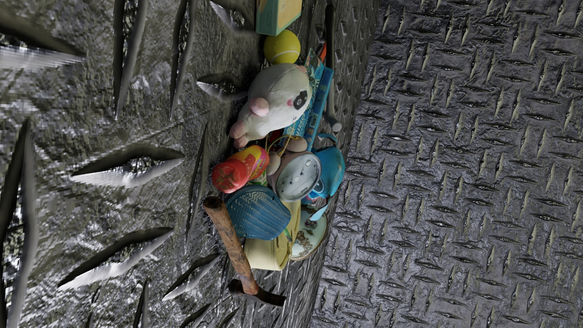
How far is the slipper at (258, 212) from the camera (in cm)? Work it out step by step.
Edge pixels: (228, 213), (290, 213)
Real size parallel to the image plane ≈ 11.8 cm
Apparent size = 290 − 228 = 62 px
Focal length ≈ 420 px
Distance from the camera = focal length × real size / apparent size = 420 × 11.8 / 62 = 79.9 cm
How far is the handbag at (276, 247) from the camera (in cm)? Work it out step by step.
Edge pixels: (283, 202), (265, 270)
Real size parallel to the image plane ≈ 16.5 cm
Apparent size = √((283 − 265)² + (270 − 202)²) = 70 px
Distance from the camera = focal length × real size / apparent size = 420 × 16.5 / 70 = 99.0 cm
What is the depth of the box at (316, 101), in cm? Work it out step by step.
Edge pixels: (311, 49), (285, 134)
Real size parallel to the image plane ≈ 20.5 cm
Apparent size = √((311 − 285)² + (134 − 49)²) = 89 px
Distance from the camera = focal length × real size / apparent size = 420 × 20.5 / 89 = 96.7 cm
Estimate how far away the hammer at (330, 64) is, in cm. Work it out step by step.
Edge pixels: (327, 4), (335, 133)
Real size parallel to the image plane ≈ 32.9 cm
Apparent size = √((335 − 327)² + (133 − 4)²) = 129 px
Distance from the camera = focal length × real size / apparent size = 420 × 32.9 / 129 = 107.1 cm
